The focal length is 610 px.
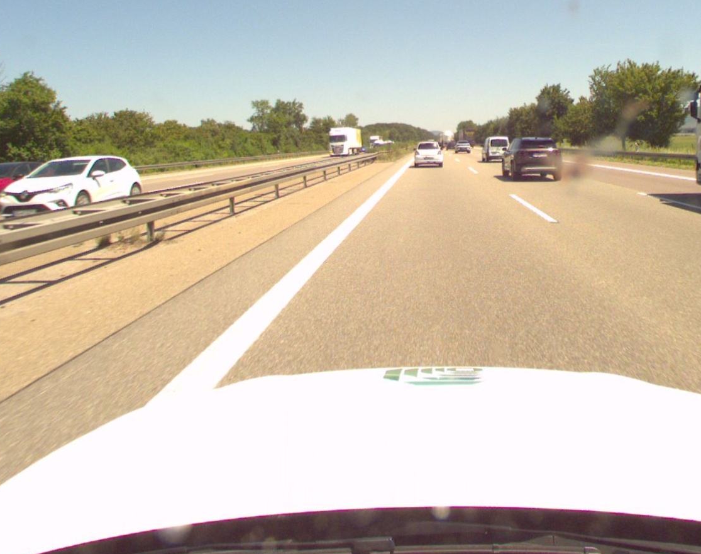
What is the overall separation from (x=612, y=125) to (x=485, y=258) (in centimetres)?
5400

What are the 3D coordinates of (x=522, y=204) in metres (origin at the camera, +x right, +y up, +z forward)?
(4.20, 1.69, 14.28)

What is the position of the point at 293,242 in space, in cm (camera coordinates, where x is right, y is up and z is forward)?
(-82, 56, 974)

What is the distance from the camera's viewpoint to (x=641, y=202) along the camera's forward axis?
45.8ft

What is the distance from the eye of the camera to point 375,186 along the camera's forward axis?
21190mm

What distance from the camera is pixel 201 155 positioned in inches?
2591

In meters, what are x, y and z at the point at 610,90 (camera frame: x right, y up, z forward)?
(25.37, 17.32, 54.25)

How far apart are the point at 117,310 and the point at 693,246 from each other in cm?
721

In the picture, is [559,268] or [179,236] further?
[179,236]

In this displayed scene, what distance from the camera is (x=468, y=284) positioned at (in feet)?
21.4

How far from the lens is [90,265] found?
27.9 ft

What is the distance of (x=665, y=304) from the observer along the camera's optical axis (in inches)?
214

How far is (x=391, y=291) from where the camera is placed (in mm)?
6496

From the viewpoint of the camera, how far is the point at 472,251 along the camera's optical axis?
822cm

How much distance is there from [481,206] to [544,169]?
25.6 ft

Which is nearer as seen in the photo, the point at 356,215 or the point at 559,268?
the point at 559,268

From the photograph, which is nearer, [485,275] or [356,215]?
[485,275]

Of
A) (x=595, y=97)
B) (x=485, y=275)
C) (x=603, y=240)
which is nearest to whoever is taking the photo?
(x=485, y=275)

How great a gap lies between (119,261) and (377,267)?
3.48 metres

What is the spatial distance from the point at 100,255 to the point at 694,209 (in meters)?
11.4

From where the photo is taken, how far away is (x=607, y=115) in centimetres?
5572

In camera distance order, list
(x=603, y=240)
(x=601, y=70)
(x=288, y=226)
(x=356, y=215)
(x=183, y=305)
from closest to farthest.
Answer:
(x=183, y=305)
(x=603, y=240)
(x=288, y=226)
(x=356, y=215)
(x=601, y=70)

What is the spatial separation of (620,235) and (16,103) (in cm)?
4117
